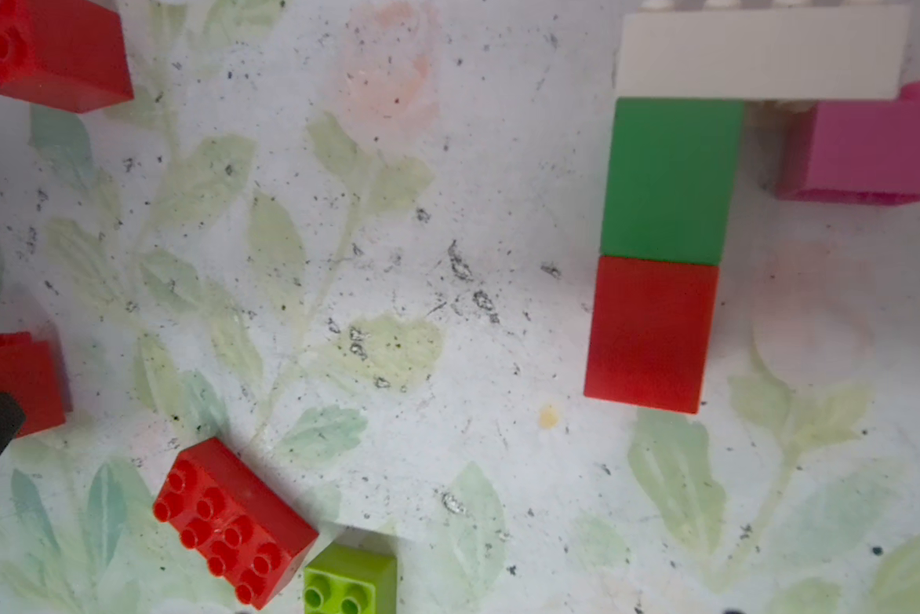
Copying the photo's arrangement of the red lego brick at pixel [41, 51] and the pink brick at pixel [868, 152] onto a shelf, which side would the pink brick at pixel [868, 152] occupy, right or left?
Right
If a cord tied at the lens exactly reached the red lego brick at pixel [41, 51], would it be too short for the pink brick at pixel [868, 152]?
No
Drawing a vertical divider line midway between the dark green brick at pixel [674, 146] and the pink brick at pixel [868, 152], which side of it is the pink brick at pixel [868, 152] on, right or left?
Right
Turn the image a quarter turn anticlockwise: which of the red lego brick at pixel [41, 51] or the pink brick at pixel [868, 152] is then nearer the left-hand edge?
The red lego brick
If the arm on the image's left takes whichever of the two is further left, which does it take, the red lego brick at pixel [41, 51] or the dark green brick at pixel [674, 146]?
The red lego brick
